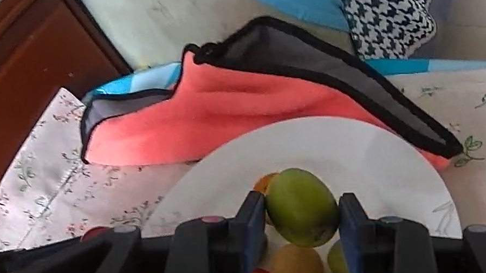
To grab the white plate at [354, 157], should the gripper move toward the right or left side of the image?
right
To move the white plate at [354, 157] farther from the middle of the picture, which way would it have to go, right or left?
right
